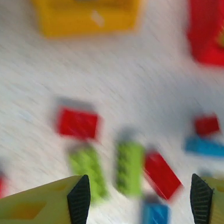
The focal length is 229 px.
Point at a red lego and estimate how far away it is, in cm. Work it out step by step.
Position in the image: (161, 173)
Opposite edges: (144, 154), (174, 194)
Span in pixels = √((174 - 144)² + (194 - 154)²) = 50 px
True span ≈ 6.7 cm
Depth = focal length · true span / span in pixels = 229 · 6.7 / 50 = 30.7 cm
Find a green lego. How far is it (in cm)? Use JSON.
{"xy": [128, 167], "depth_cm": 27.1}
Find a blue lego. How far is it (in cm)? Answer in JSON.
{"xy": [154, 221], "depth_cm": 29.2}
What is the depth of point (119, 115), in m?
0.306
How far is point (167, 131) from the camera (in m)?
0.340
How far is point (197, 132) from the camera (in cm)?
36.1
